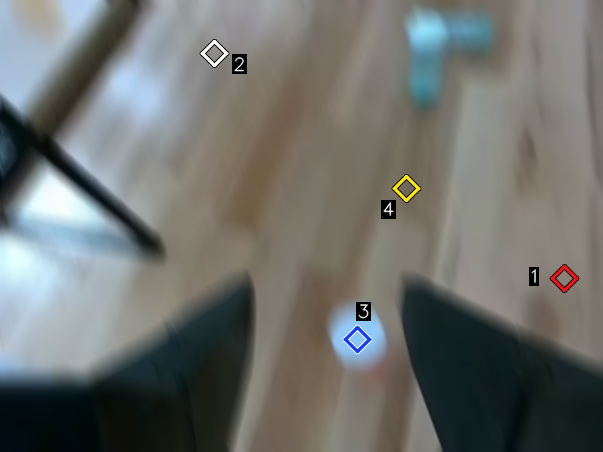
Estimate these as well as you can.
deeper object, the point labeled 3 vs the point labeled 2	The point labeled 2.
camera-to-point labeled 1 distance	24.6 cm.
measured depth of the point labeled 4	30.2 cm.
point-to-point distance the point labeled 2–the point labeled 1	38.6 cm.
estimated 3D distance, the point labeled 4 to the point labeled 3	14.4 cm.
